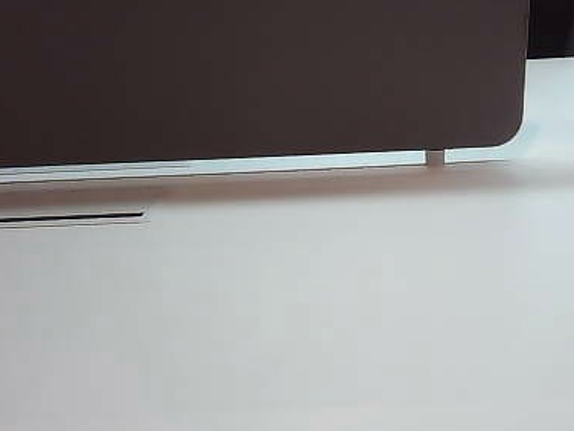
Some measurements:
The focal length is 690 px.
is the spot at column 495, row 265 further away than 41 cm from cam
Yep.

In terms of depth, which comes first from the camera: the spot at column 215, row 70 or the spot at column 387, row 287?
The spot at column 387, row 287.

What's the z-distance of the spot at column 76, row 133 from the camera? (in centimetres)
Approx. 85.2 cm.

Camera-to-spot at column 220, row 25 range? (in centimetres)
Approx. 78.5 cm.

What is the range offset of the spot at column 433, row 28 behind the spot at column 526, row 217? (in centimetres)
Approx. 11.4 cm.

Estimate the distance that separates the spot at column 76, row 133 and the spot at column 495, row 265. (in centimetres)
Approx. 52.6 cm.

